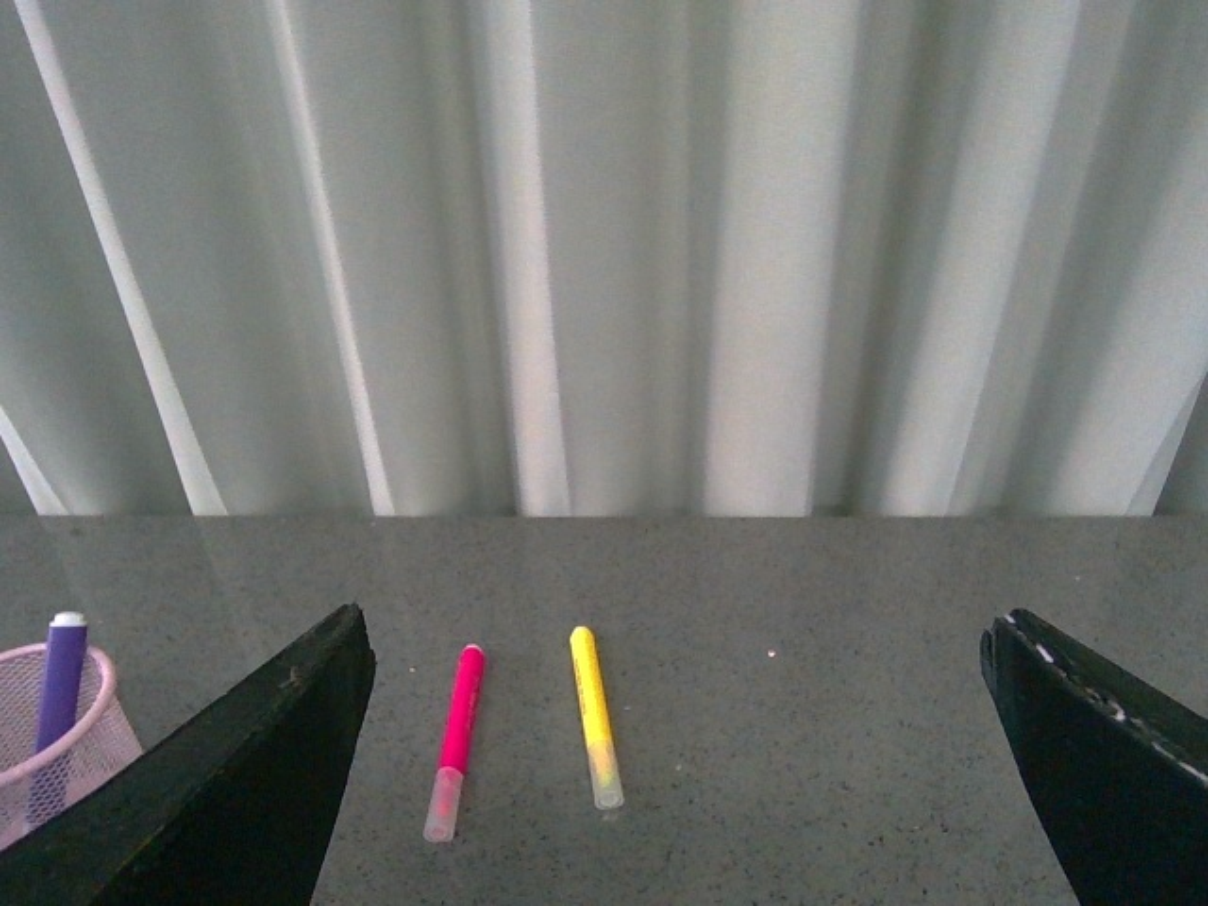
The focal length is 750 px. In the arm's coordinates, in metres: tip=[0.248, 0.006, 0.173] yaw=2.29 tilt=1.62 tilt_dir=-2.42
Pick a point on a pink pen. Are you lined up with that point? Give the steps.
Pink pen: at (452, 738)
Going straight down, the gripper lands: below the image
Offset right in the image: about -0.105 m
Offset up in the image: about 0.233 m
Image right, in the arm's axes = (cos(yaw), sin(yaw)) = (cos(2.29), sin(2.29)) = (-0.659, 0.752)
Image up, in the arm's axes = (-sin(yaw), cos(yaw)) = (-0.752, -0.659)
Move = offset right * image right + offset up * image up = -0.105 * (-0.659, 0.752) + 0.233 * (-0.752, -0.659) = (-0.106, -0.233) m
Target = tip + move = (0.248, 0.006) + (-0.106, -0.233) = (0.142, -0.227) m
Distance to move = sqrt((-0.106)^2 + (-0.233)^2) = 0.256 m
Lined up (within 0.02 m)? 0.256 >= 0.02, so no
